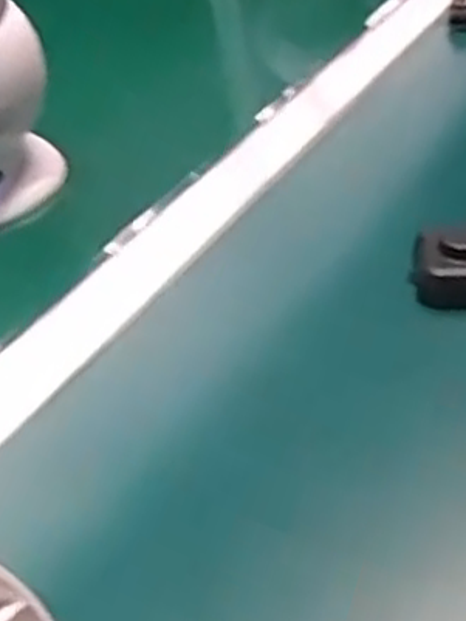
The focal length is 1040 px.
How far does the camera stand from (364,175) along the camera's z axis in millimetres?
606

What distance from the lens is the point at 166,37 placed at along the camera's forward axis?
5.120 feet

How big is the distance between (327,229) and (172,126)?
3.806 feet

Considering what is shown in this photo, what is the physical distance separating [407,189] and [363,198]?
3.1 centimetres

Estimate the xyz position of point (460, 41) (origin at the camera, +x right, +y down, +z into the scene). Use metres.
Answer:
(0.166, -0.196, 0.740)

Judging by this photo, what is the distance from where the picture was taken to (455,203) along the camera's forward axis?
0.619m

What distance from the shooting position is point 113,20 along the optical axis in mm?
1520

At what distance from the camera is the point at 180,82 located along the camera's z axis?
1.638 metres

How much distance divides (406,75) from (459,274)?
0.230 metres

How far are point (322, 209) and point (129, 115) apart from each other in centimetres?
114.4

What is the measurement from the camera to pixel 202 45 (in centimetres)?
158.3

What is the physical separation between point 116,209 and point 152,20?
40.2 centimetres

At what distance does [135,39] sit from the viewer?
1.556 m

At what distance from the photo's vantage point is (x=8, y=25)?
23.21 inches

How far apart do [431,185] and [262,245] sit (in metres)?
0.116

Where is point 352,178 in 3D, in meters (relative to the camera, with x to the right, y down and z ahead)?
(0.070, -0.077, 0.601)

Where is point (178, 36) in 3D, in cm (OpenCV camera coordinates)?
(-8.2, -41.5, 156.3)

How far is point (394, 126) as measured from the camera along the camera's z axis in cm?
63.0
